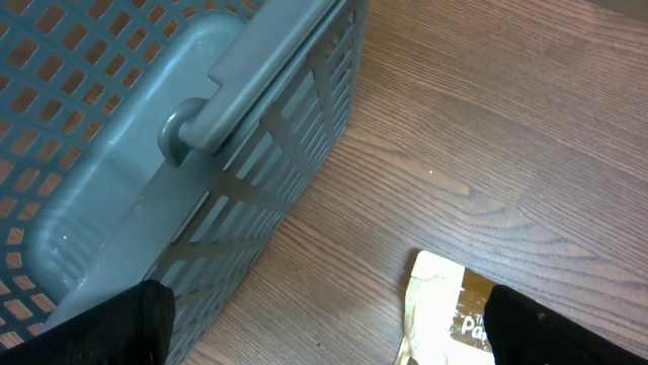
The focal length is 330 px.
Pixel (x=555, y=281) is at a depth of 31.9 cm.
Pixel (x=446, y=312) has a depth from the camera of 29.0 cm.
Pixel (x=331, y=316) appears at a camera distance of 33.9 cm.
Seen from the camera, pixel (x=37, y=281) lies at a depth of 34.7 cm.
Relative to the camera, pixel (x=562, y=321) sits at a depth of 7.0 cm.
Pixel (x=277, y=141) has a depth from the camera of 17.3 cm.
